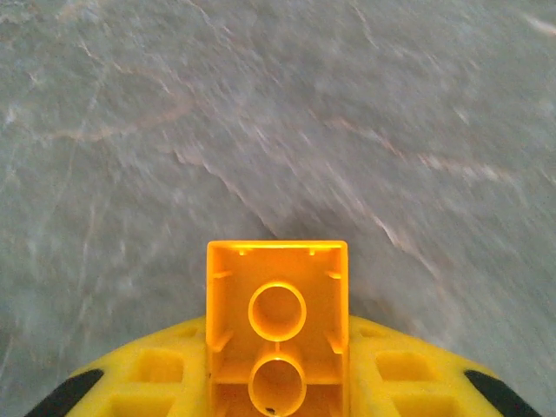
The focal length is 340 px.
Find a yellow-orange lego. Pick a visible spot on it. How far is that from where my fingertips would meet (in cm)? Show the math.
Where the fingertips would meet: at (282, 333), depth ≈ 9.3 cm
Yellow-orange lego: at (279, 316), depth ≈ 8.0 cm
Ahead = object depth - fingertip depth = 8.0 - 9.3 = -1.3 cm
Right of the fingertips ≈ -0.1 cm
Down from the fingertips ≈ -0.9 cm
Total distance = √(ahead² + right² + down²) = √((-1.3)² + (-0.1)² + (-0.9)²) = 1.6 cm
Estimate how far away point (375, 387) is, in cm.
5.9
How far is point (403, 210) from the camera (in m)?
0.10
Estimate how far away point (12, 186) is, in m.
0.11
